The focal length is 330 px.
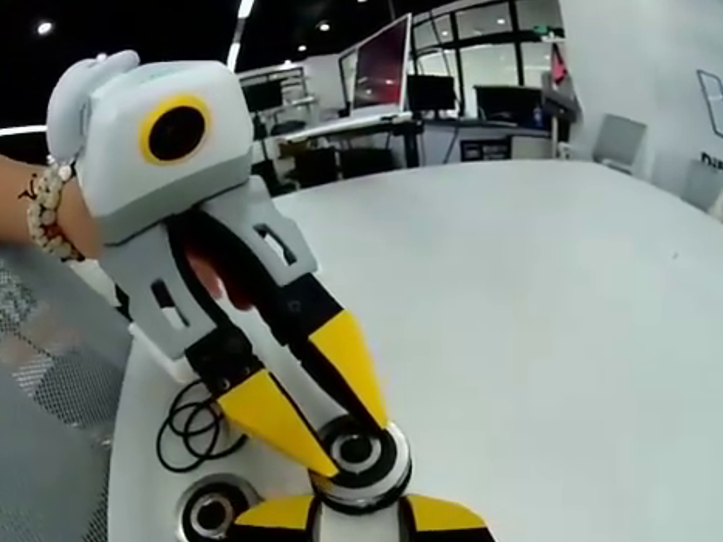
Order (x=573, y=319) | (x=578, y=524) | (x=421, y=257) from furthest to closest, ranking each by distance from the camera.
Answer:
(x=421, y=257)
(x=573, y=319)
(x=578, y=524)

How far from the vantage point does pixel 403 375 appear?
0.17 metres

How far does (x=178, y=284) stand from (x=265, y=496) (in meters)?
0.10

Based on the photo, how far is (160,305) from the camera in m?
0.11

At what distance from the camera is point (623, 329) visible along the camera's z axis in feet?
0.59

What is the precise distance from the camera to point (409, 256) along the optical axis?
0.963ft

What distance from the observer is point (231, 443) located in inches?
5.47

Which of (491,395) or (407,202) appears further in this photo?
(407,202)

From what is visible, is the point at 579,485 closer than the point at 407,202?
Yes

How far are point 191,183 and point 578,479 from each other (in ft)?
0.68

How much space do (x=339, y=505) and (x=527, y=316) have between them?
17.0 centimetres

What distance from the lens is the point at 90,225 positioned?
9.5 centimetres

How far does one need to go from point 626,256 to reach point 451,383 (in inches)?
11.00

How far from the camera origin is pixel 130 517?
0.10m

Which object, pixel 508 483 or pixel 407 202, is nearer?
pixel 508 483

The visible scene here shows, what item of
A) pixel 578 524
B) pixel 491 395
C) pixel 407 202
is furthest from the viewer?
pixel 407 202

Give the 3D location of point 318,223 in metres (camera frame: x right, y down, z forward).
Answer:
(-0.052, -0.059, 0.397)

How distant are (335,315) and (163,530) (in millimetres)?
131

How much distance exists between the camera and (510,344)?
0.593ft

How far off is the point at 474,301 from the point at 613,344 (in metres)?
0.11

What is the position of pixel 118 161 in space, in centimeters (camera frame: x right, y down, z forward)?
(-7.8, -4.0, 8.2)

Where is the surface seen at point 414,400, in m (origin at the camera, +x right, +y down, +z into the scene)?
(0.027, 0.065, 0.154)

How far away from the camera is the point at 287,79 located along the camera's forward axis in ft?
14.45
